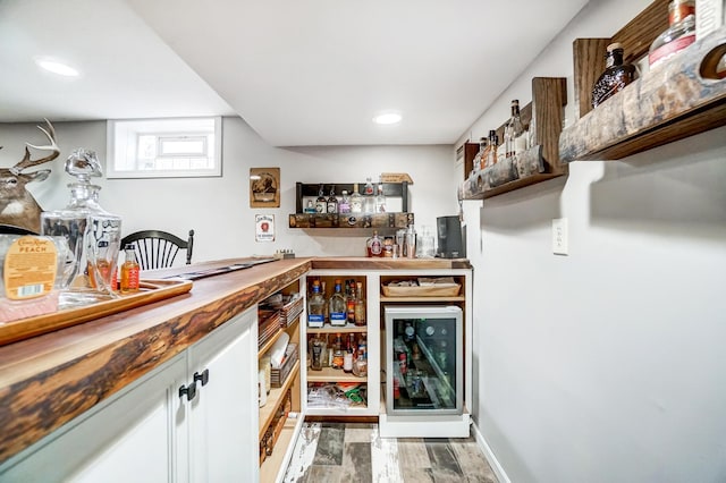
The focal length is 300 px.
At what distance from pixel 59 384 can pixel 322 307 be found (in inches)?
73.2

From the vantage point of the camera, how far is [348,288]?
2270 mm

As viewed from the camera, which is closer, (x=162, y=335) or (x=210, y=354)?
(x=162, y=335)

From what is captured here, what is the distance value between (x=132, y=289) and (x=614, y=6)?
5.18ft

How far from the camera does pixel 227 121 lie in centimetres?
262

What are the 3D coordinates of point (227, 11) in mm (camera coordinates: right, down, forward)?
(-464, -786, 1018)

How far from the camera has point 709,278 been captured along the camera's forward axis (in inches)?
24.7

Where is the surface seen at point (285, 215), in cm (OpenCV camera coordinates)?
(-69, -23, 263)

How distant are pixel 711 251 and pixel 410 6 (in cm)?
106

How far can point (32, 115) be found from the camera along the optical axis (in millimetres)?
2494

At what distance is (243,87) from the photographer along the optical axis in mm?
1557

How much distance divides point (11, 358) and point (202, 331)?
0.30 m

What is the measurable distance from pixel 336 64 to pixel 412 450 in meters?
2.15

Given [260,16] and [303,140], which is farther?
[303,140]

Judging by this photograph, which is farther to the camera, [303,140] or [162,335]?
[303,140]

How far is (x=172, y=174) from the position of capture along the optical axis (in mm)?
2635

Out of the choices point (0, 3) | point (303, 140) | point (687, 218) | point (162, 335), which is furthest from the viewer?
point (303, 140)

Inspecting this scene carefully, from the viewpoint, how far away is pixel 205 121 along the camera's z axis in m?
2.66

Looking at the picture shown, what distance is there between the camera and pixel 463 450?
1.80 m

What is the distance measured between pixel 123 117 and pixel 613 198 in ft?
11.3

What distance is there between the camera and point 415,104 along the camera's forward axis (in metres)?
1.76

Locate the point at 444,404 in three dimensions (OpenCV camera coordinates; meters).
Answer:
(0.54, 1.08, 1.97)

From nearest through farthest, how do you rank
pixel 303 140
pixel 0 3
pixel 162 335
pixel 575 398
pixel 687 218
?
pixel 162 335, pixel 687 218, pixel 575 398, pixel 0 3, pixel 303 140
